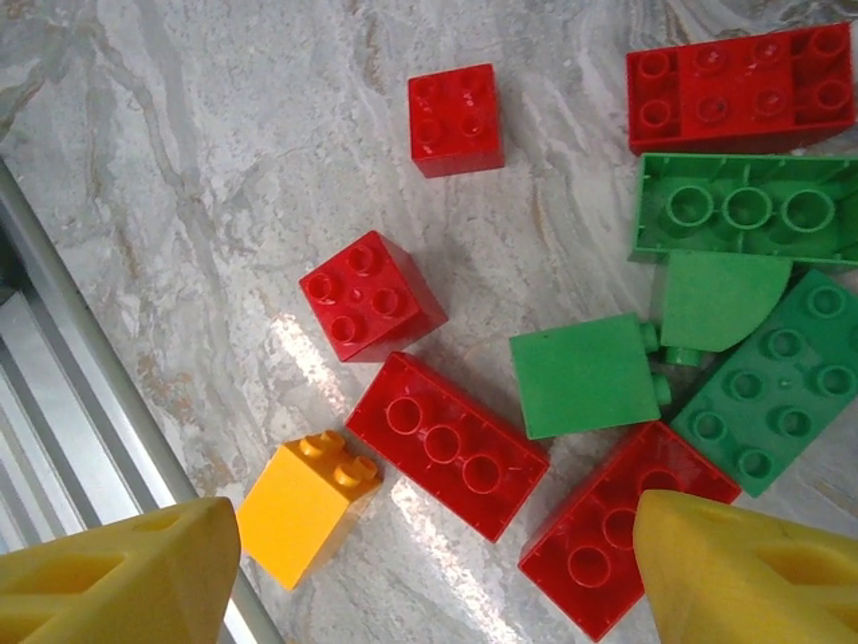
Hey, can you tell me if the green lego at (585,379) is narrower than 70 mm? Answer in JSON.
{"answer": true}
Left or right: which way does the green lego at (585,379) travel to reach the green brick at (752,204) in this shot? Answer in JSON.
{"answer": "right"}
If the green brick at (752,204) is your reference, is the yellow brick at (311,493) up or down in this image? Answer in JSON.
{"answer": "down"}
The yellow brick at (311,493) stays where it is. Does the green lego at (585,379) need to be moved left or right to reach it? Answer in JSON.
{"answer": "left"}
